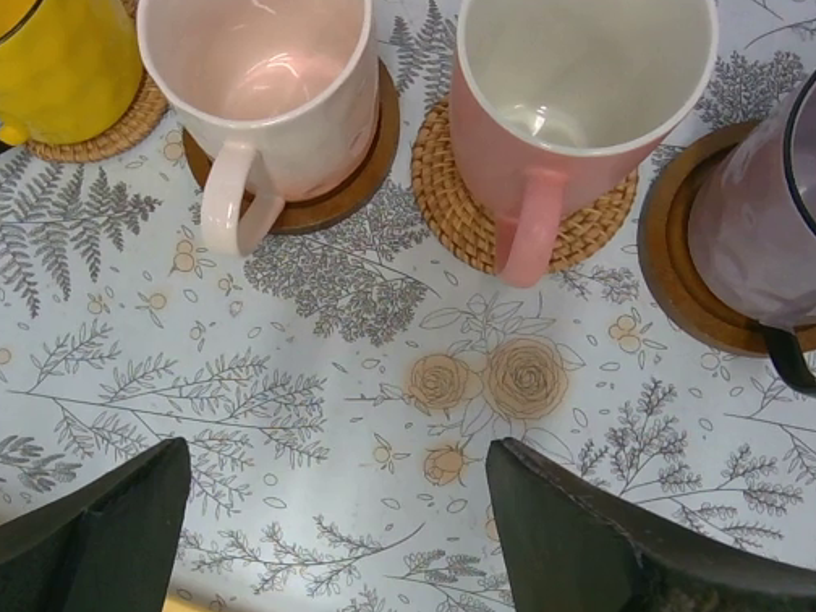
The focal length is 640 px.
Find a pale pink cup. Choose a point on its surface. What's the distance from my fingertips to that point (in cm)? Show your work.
Where the fingertips would meet: at (337, 454), depth ≈ 14.9 cm
Pale pink cup: at (578, 75), depth ≈ 27.1 cm
Forward = object depth − fingertip depth = 27.1 − 14.9 = 12.2 cm
Right of the fingertips ≈ 10.3 cm
Down from the fingertips ≈ -14.8 cm
Total distance = √(forward² + right² + down²) = √(12.2² + 10.3² + (-14.8)²) = 21.8 cm
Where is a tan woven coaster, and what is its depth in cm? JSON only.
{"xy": [462, 225], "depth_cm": 30.4}
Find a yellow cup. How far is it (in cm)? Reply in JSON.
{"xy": [41, 51], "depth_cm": 25.4}
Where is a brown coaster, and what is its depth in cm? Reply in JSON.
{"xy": [311, 214], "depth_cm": 30.6}
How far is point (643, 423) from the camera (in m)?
0.292
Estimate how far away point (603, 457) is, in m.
0.292
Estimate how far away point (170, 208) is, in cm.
32.6
